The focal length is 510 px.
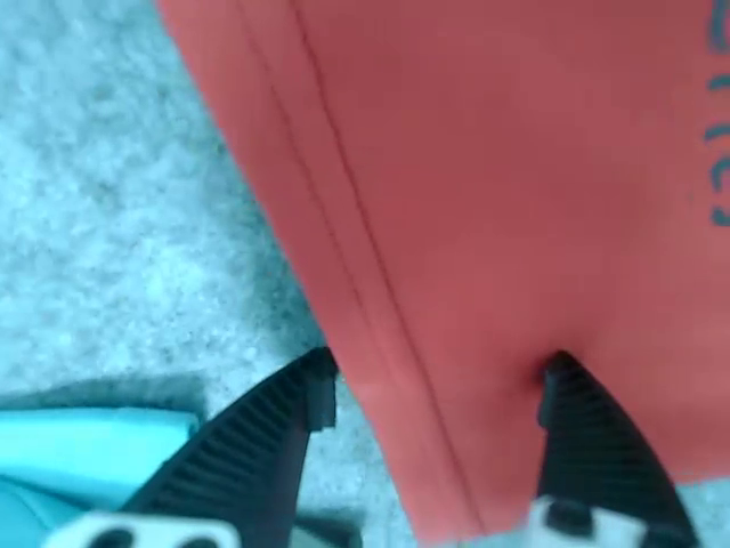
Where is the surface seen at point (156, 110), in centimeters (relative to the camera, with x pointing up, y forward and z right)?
(3.7, 11.5, -4.6)

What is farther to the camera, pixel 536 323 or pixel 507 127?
pixel 536 323

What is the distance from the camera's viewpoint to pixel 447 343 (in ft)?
0.442

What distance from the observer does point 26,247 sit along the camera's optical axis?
0.419 feet

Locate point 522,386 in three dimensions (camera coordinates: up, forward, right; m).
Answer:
(-0.030, 0.141, 0.043)

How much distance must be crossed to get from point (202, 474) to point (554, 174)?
9.5 centimetres

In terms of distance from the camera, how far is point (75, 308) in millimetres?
137

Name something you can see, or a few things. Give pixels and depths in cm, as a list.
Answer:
- grey table (104,206): 12.5 cm
- red shirt (491,194): 11.9 cm

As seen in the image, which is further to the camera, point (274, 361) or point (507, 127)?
point (274, 361)

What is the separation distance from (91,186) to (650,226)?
13.3 cm

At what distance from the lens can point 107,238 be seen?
0.129 meters

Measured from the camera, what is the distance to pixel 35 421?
13.9 centimetres

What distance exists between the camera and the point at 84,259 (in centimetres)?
13.1

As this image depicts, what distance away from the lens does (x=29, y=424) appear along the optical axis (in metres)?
0.138

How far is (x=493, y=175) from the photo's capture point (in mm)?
117

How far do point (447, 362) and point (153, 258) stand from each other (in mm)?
81

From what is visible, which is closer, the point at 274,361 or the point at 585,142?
the point at 585,142

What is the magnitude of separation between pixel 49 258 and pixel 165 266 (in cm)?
2.8
